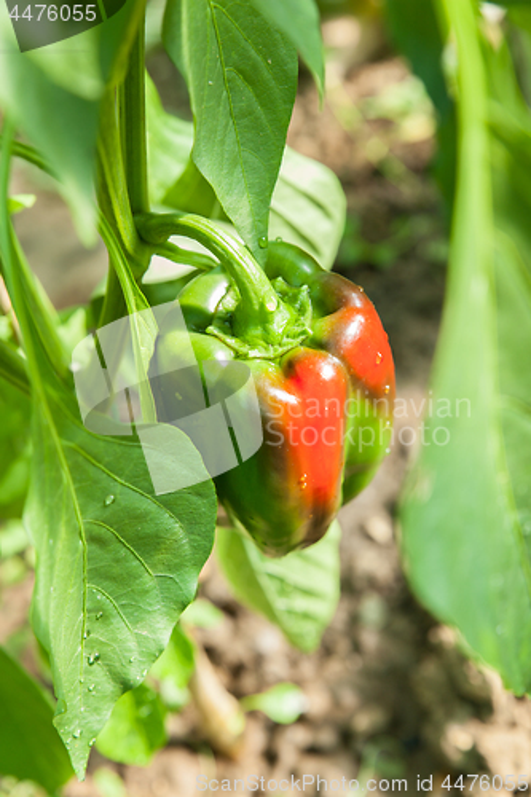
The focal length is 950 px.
For this image, determine the depth of the plant stem near x=134, y=125. Answer in centimeters.
26.0 cm
What's the length of the vector from the pepper calyx near x=265, y=333 to the pepper stem near x=236, y=265 (centimeters)?
2.6 cm
Report the depth value at the pepper calyx. Answer in centimeters.
28.0 cm
How far is the green leaf near x=109, y=565 to the plant stem near x=134, y=125 (centimeters)?
12.0 cm
I'd like the distance from the camera to the pepper stem near x=236, y=265. Answer in centimeters.
26.4 cm
